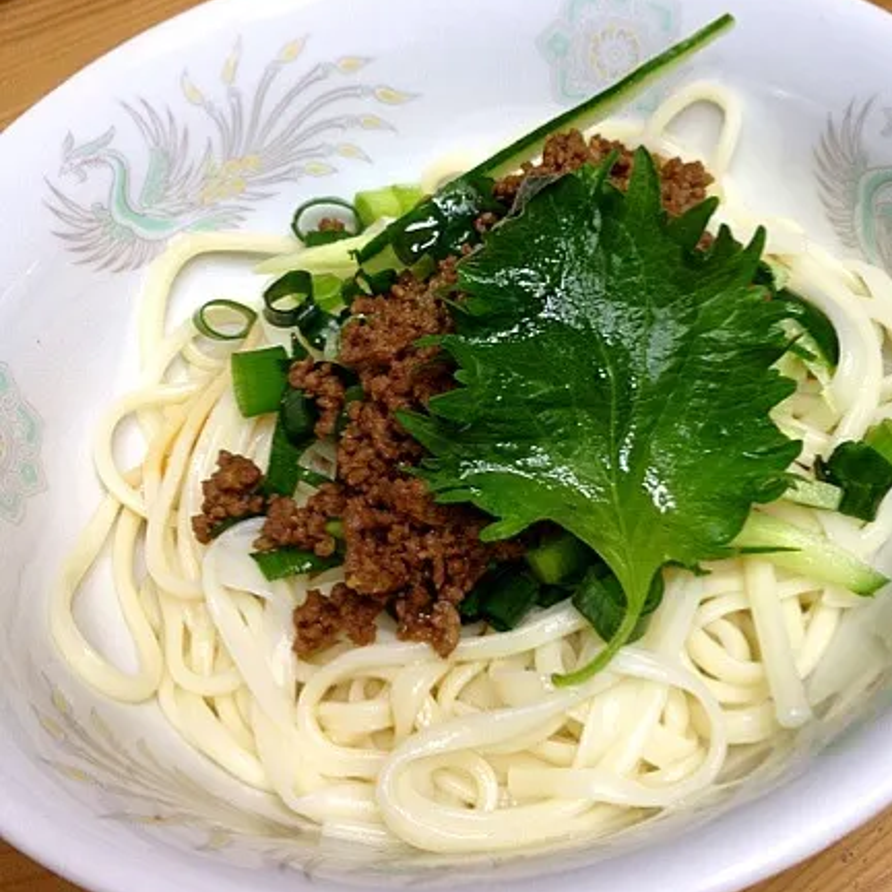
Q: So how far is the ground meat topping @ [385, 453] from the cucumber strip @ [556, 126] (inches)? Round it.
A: 4 in
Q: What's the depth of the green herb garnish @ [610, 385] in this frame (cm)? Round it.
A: 32 cm
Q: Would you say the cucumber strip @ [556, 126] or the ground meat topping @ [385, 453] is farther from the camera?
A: The cucumber strip
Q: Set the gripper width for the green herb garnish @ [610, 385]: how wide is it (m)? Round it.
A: 0.07 m
